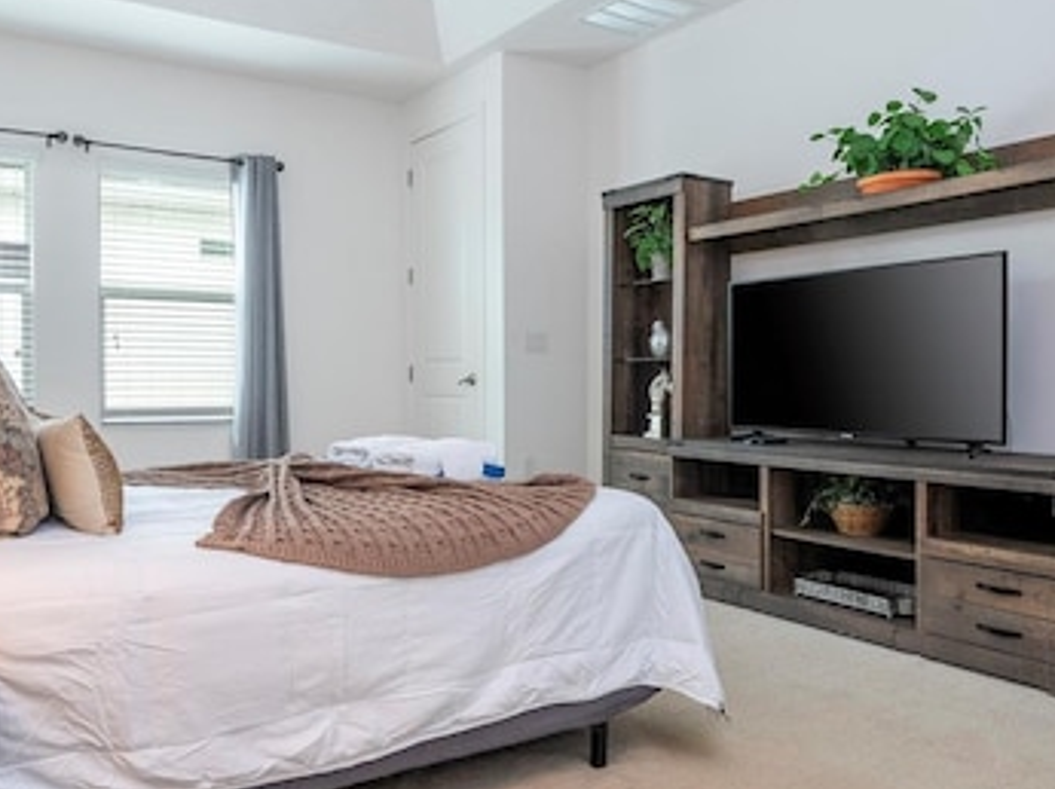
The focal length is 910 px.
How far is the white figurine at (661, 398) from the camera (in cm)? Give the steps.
Endpoints: (662, 366), (658, 439)
Real span ≈ 36.2 cm
Apparent span = sqrt((662 - 658)^2 + (439 - 366)^2) = 73 px
Depth = focal length * real span / apparent span = 910 * 36.2 / 73 = 451.3 cm
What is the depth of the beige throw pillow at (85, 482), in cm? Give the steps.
Endpoints: (70, 414), (96, 535)
Real span ≈ 26.4 cm
Apparent span = sqrt((96 - 70)^2 + (535 - 414)^2) = 124 px
Depth = focal length * real span / apparent span = 910 * 26.4 / 124 = 193.7 cm
